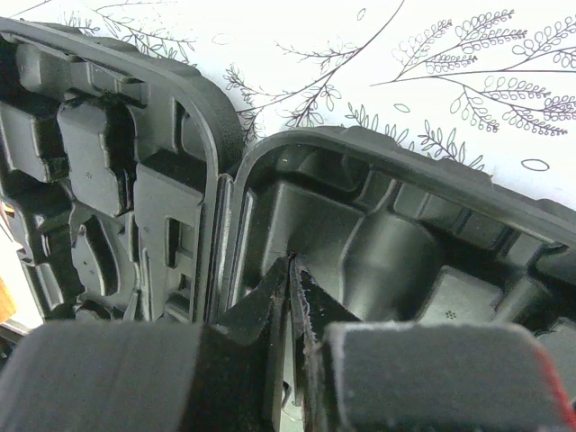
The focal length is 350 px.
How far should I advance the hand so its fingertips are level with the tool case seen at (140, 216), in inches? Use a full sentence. Counting only the direction the gripper points, the tool case seen at (140, 216) is ahead of the jaw tips by 1.2 inches.
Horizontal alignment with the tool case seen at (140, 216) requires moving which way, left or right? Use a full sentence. For alignment with the tool case seen at (140, 216), the direction of travel is left.
